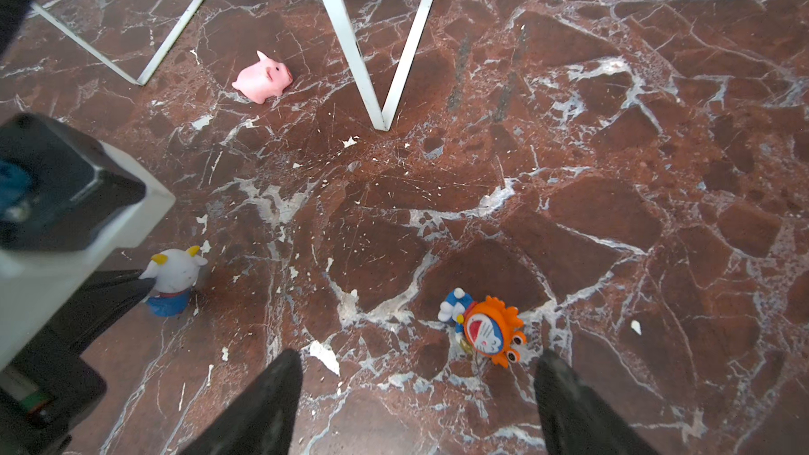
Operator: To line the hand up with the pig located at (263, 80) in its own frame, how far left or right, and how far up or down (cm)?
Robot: Left 13.6 cm, up 4.7 cm.
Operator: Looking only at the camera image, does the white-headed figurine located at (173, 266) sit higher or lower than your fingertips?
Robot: Higher.
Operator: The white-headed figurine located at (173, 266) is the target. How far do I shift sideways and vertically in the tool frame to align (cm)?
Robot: Left 16.3 cm, down 4.9 cm.
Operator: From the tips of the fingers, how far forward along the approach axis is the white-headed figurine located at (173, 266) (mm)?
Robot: 103 mm.
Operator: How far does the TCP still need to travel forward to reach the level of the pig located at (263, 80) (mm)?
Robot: 232 mm.
